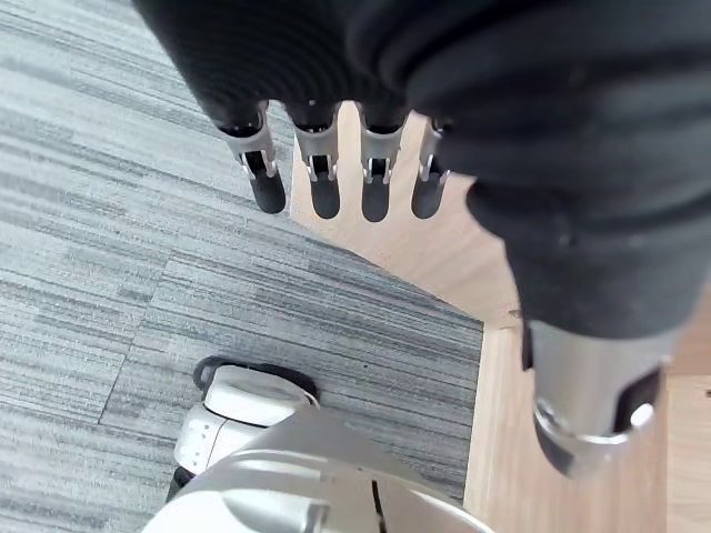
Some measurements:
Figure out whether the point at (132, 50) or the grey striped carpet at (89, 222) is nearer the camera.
grey striped carpet at (89, 222)
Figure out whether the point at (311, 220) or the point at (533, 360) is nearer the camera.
point at (533, 360)
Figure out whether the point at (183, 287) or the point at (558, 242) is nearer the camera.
point at (558, 242)
